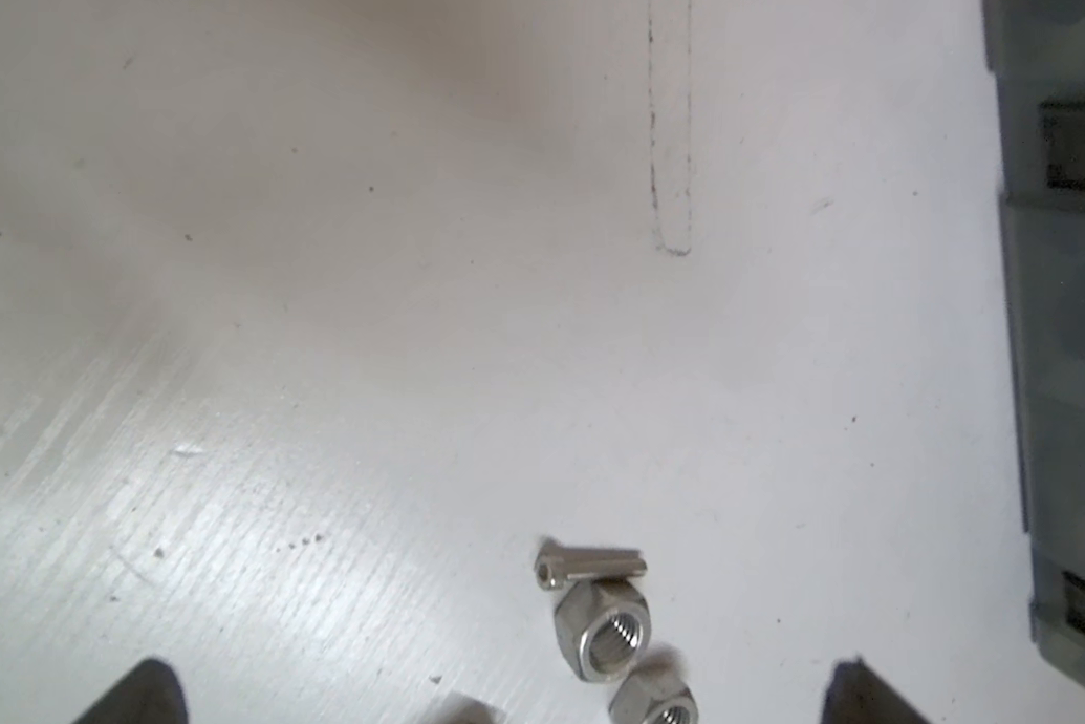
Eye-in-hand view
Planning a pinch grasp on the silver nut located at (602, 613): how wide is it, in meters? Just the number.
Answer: 0.027
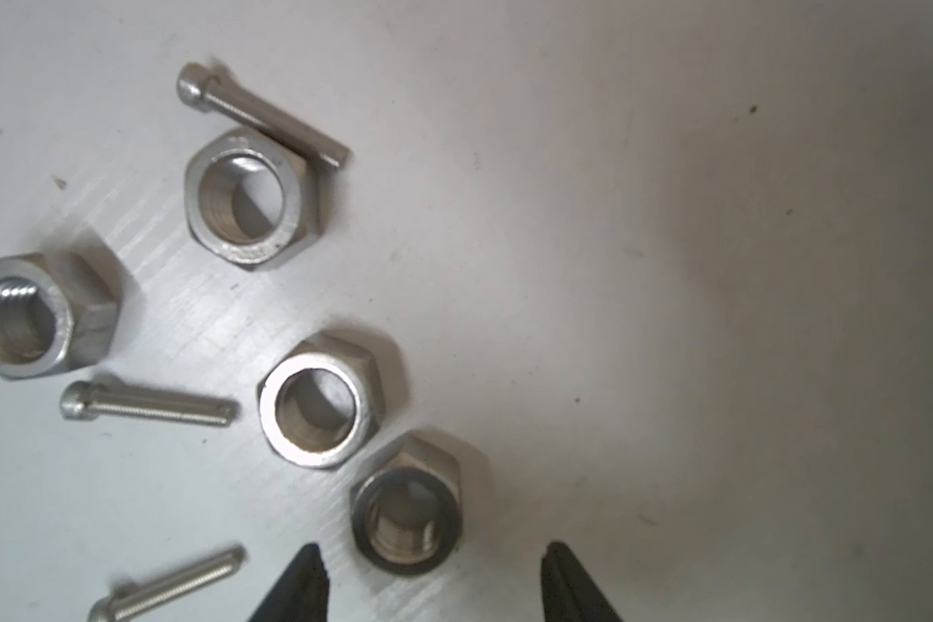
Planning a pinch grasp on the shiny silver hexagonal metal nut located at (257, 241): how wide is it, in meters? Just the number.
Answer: 0.026
